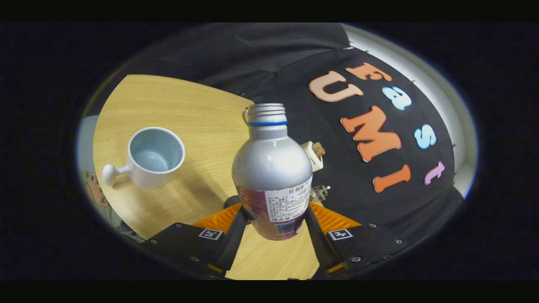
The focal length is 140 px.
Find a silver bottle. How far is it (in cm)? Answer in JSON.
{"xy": [272, 169], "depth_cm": 9.1}
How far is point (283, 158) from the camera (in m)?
0.094
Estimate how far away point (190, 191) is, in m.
0.222
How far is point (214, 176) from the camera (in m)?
0.304
